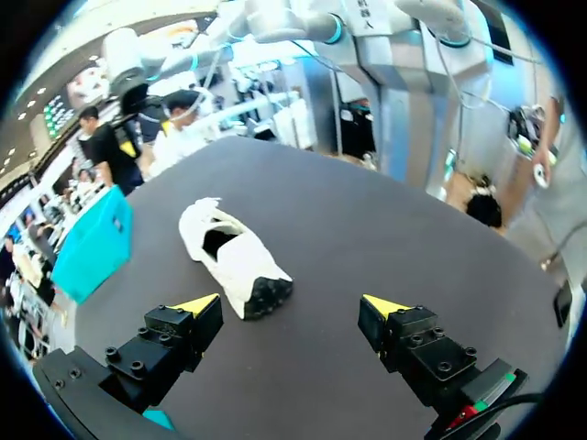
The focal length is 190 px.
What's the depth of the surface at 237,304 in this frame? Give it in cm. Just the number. 25
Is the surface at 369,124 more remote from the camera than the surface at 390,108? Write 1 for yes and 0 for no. 1
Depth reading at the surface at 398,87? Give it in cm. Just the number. 44
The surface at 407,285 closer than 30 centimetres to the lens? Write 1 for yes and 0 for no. 1
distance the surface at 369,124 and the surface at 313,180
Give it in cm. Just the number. 176
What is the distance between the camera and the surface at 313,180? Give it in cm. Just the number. 48
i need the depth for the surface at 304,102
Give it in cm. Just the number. 183
